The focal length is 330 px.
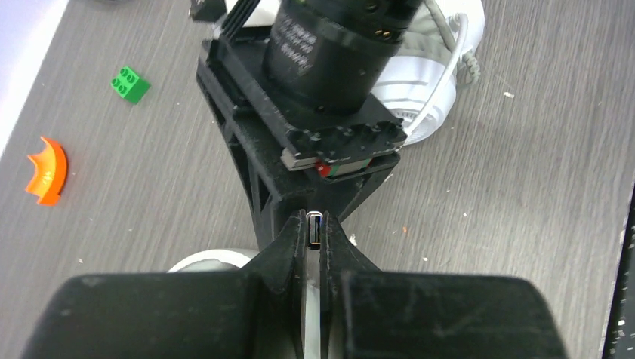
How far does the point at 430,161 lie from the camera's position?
0.949 ft

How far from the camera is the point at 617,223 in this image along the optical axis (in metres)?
0.241

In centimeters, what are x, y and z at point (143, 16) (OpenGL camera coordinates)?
(-23.3, 21.8, -43.5)

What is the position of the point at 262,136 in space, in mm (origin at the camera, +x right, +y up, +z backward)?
(-27, 21, -161)

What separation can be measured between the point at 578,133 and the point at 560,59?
68 millimetres

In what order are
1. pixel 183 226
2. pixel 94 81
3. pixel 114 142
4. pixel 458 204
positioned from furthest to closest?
pixel 94 81
pixel 114 142
pixel 183 226
pixel 458 204

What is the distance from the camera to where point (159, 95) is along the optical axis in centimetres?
39.7

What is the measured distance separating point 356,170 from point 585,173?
8.31 inches

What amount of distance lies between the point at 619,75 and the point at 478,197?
0.149 meters

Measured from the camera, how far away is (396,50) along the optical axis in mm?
147

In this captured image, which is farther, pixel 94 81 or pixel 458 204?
pixel 94 81

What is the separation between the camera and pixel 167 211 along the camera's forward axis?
0.357 metres

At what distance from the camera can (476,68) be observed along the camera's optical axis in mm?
237

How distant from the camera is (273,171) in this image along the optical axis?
0.491 ft

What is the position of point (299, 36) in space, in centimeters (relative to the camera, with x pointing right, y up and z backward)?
(-0.8, 6.0, -13.7)

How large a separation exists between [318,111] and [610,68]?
0.270 m

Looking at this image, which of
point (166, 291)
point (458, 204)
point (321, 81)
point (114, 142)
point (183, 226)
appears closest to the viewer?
point (166, 291)

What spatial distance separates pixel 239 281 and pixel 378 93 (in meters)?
0.200

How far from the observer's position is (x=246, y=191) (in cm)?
19.6

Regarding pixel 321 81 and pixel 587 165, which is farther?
pixel 587 165

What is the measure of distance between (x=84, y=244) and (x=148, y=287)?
437 mm

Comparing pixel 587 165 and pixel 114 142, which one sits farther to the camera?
pixel 114 142

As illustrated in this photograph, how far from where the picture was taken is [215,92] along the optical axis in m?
0.176
